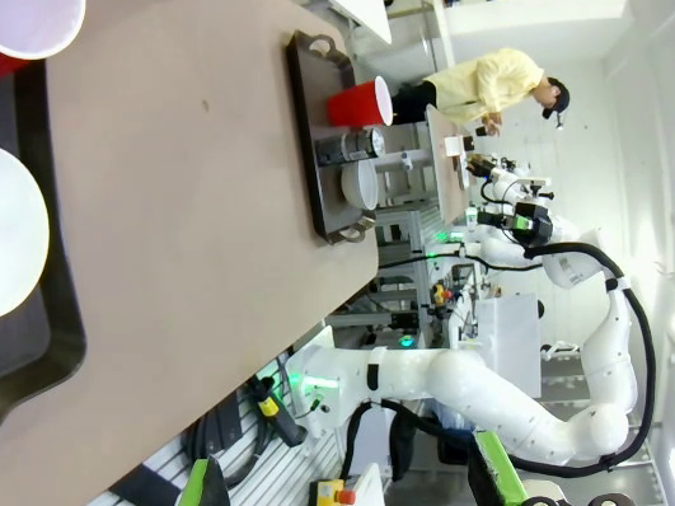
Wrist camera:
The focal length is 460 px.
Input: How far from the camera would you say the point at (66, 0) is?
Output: Approximately 0.28 m
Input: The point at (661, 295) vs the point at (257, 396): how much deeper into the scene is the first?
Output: Approximately 2.58 m
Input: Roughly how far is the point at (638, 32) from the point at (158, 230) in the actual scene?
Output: Approximately 4.70 m
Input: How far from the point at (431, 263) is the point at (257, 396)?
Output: Approximately 2.00 m
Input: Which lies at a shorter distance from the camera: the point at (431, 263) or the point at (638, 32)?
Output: The point at (431, 263)
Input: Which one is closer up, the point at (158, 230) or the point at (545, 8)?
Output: The point at (158, 230)
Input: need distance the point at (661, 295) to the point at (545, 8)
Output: Approximately 2.85 m
